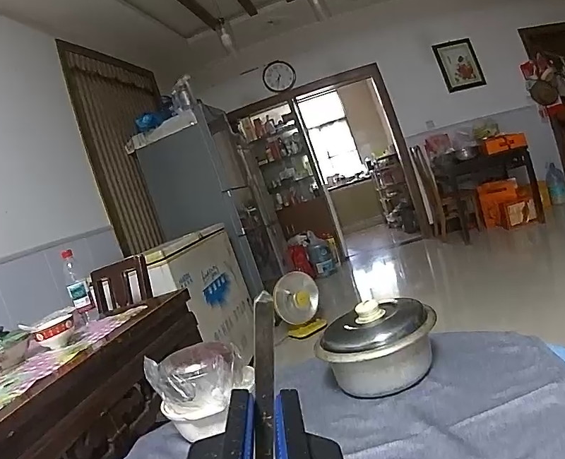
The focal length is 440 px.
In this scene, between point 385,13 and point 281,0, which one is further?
point 385,13

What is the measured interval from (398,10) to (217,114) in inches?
102.10

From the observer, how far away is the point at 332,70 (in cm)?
471.7

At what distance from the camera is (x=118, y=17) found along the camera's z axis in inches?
117.20

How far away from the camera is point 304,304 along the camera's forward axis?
114.02 inches

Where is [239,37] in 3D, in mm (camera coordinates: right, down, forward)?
(-438, -2125, 4447)

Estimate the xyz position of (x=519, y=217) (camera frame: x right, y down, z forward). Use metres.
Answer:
(2.347, -0.181, 3.865)

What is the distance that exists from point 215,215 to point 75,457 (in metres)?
2.67

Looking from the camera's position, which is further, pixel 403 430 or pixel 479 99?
pixel 479 99

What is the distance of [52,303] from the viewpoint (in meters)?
1.98

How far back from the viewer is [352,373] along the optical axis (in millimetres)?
683

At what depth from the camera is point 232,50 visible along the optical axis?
3.32 metres

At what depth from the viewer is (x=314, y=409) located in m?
0.71

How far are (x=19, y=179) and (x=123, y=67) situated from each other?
81.58 inches

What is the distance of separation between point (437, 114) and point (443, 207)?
41.87 inches

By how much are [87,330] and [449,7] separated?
5004mm

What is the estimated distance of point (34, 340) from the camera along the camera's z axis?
0.95 meters

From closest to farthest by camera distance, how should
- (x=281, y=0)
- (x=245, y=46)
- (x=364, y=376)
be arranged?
(x=364, y=376) < (x=281, y=0) < (x=245, y=46)

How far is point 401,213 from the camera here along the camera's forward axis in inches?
197.89

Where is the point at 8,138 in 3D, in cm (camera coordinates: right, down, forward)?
(-146.6, -54.8, 199.5)

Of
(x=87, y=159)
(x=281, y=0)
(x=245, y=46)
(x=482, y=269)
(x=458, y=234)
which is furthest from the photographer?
(x=245, y=46)

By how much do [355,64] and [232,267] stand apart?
303.9 centimetres

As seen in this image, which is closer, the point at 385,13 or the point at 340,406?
the point at 340,406
